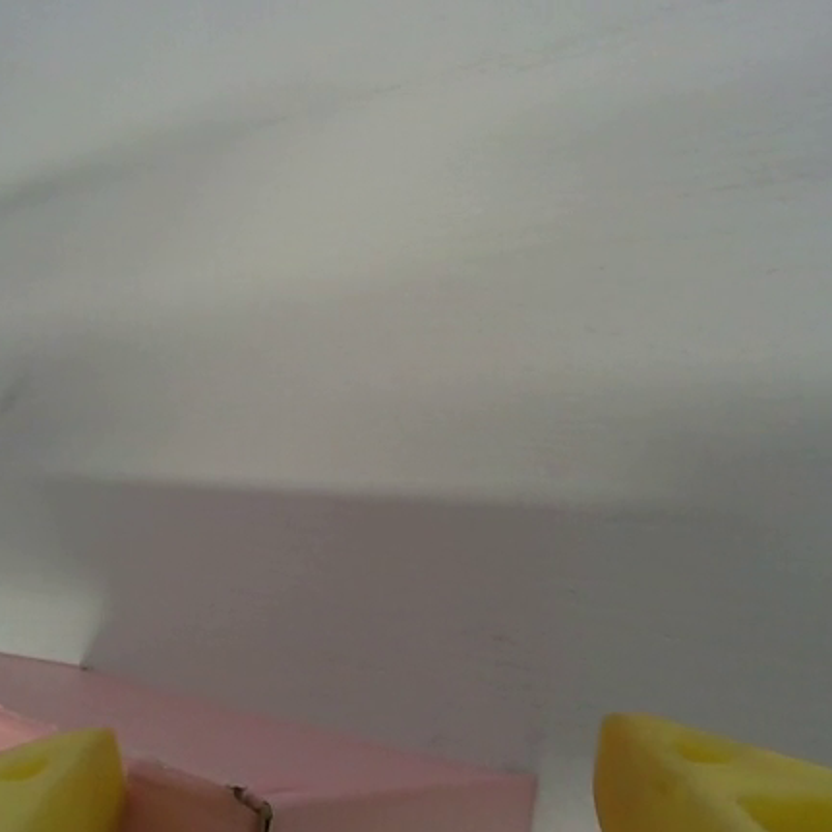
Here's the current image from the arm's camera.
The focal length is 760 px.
**Question:** What is the distance between the camera and the pink box at (267, 823)?
[1] 0.081 meters [2] 0.051 meters
**Answer:** 1

